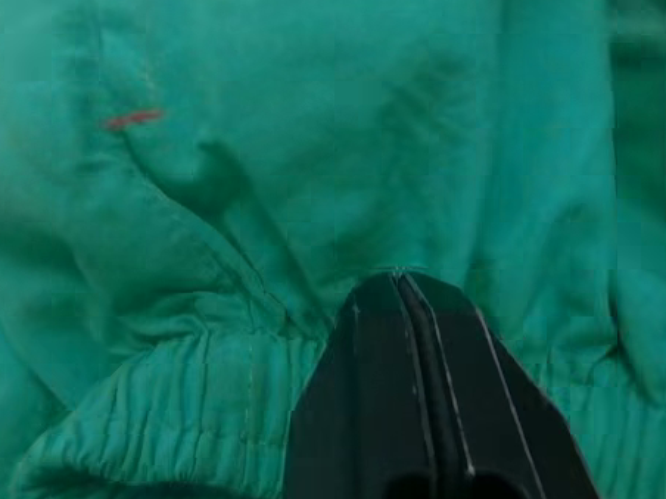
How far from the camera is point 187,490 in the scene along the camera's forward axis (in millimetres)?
85

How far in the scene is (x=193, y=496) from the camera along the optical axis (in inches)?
3.38

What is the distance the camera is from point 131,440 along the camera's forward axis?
83 mm

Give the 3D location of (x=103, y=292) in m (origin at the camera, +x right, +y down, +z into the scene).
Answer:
(-0.038, 0.007, 0.096)

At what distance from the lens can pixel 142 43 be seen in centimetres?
9.8

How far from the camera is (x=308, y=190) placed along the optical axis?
9.5 cm

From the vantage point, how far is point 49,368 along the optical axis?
9.6cm

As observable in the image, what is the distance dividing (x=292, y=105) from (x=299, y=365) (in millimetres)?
41

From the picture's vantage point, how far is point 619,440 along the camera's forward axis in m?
0.087

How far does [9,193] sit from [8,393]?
1.33 inches

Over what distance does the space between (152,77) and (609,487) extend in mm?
96

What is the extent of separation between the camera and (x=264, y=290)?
0.096 m

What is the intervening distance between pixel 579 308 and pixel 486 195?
0.024 m

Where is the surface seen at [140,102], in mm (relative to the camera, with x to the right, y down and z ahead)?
(-32, -24, 96)

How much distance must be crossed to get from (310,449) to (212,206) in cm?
4.9

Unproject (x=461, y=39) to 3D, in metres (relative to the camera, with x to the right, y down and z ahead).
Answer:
(0.020, -0.033, 0.091)

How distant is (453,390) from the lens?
2.53 inches
